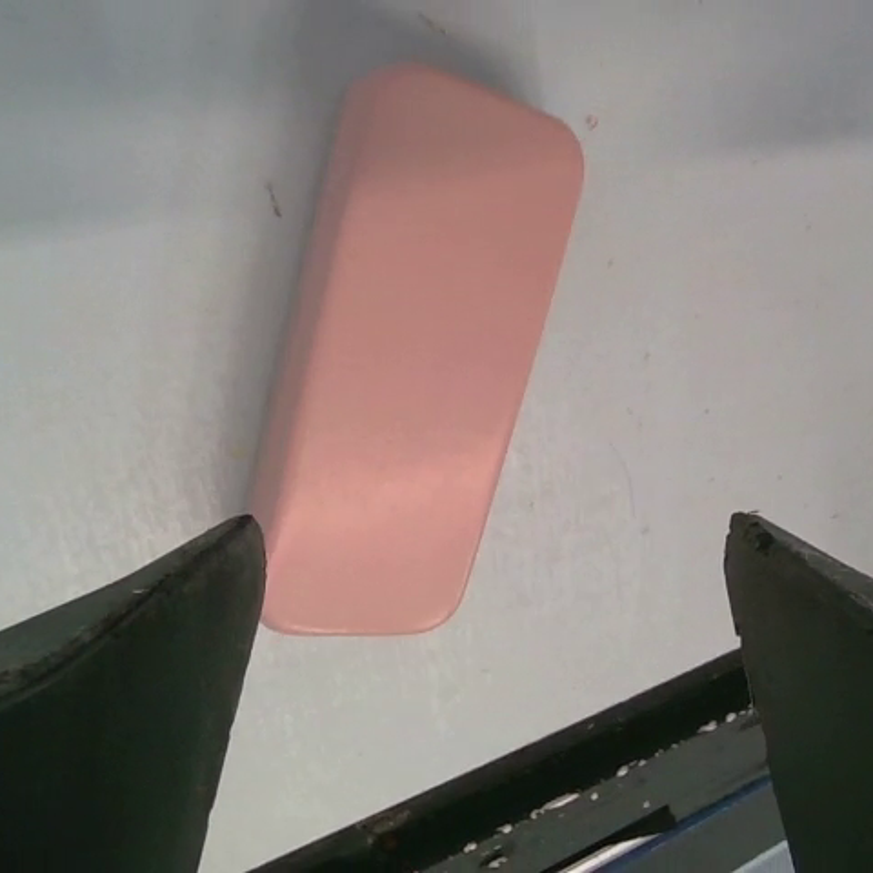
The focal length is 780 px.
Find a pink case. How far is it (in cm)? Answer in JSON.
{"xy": [451, 182], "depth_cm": 20.5}
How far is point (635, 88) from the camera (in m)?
0.254
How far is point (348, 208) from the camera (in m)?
0.196
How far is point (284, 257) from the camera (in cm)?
22.2
